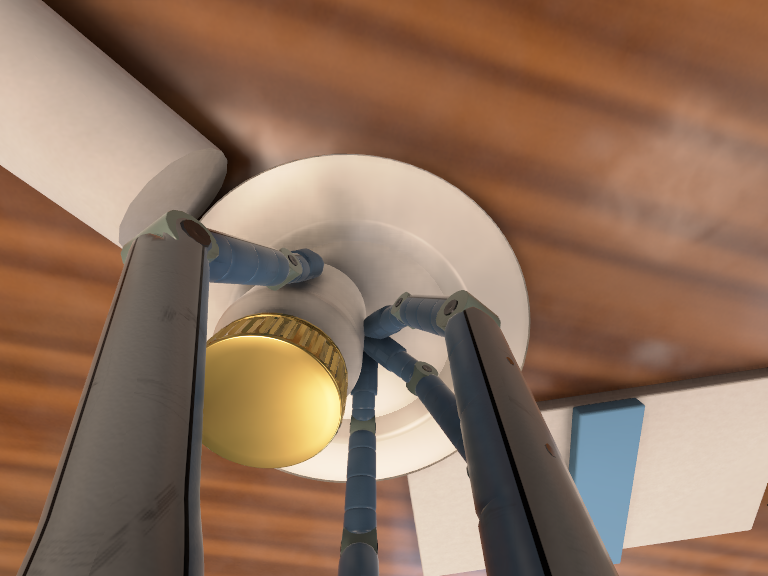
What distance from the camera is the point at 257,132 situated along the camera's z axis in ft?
0.57

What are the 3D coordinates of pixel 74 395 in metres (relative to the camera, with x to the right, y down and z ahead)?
(-0.232, 0.081, 0.223)

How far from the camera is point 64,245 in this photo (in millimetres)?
190

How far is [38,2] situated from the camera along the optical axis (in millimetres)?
125

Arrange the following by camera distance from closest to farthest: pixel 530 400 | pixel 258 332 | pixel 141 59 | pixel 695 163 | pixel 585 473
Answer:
1. pixel 530 400
2. pixel 258 332
3. pixel 141 59
4. pixel 695 163
5. pixel 585 473

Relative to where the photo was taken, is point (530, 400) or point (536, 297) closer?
point (530, 400)

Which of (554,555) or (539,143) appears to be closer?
(554,555)

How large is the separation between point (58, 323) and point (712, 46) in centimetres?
44.6

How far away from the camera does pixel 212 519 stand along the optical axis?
268 mm

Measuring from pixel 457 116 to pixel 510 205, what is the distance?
0.210 feet

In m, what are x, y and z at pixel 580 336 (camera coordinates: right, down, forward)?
(0.149, 0.037, 0.226)

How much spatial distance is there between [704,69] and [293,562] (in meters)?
0.50

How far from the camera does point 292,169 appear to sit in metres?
0.17

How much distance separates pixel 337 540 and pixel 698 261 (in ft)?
1.25

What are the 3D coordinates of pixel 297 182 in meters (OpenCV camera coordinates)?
(-0.049, -0.060, 0.168)

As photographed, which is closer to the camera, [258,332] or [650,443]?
[258,332]

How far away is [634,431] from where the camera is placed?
0.23 meters

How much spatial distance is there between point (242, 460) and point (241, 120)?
0.18m

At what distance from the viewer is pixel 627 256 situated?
0.683 ft

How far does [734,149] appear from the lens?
189 mm

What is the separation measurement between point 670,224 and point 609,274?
4.9 centimetres

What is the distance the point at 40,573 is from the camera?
0.090ft

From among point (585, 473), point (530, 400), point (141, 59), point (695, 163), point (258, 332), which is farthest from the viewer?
point (585, 473)
